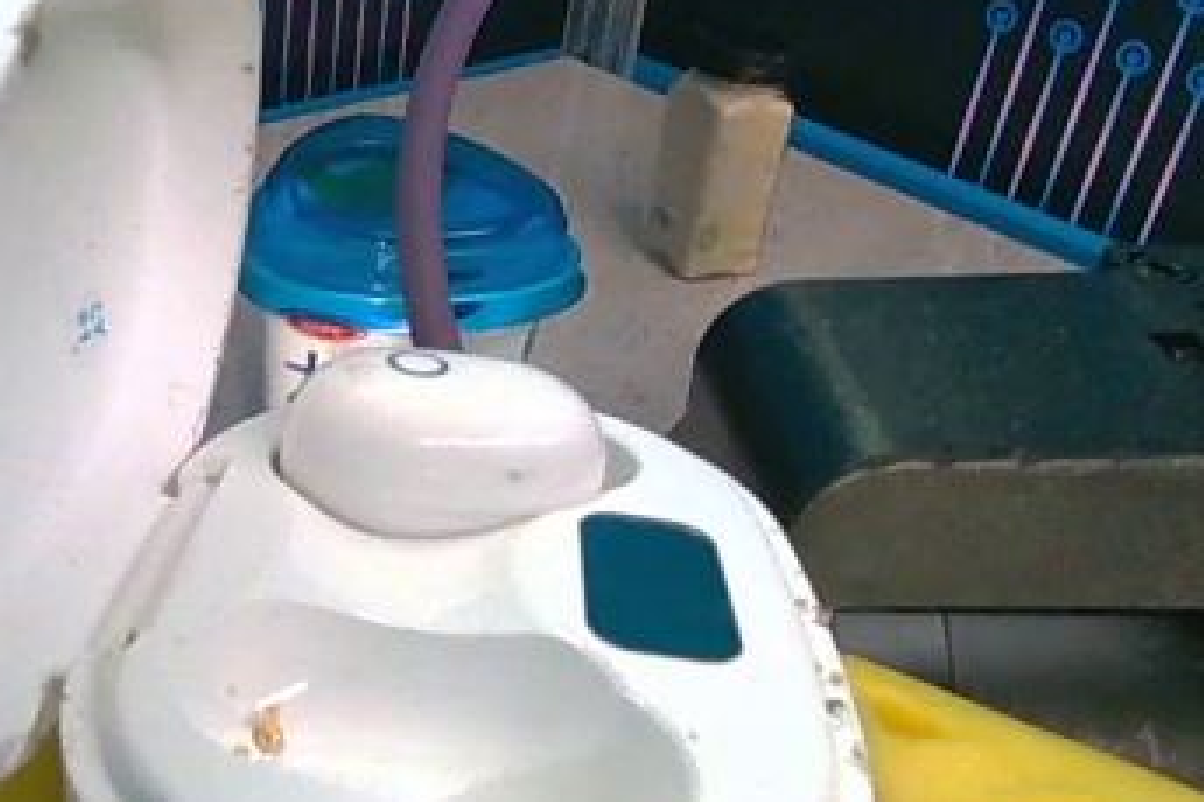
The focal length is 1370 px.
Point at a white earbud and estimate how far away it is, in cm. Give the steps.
Location: (404, 443)
Endpoints: (281, 444), (603, 444)
Size in the image = 603 - 281 = 322 px
Actual size ≈ 2.0 cm
Distance = focal length * actual size / size in the image = 1370 * 2.0 / 322 = 8.5 cm
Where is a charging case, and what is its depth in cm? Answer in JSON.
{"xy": [442, 698], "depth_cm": 6.5}
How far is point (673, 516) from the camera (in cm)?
8.2
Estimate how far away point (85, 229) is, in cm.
8.1
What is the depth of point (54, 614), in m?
0.069
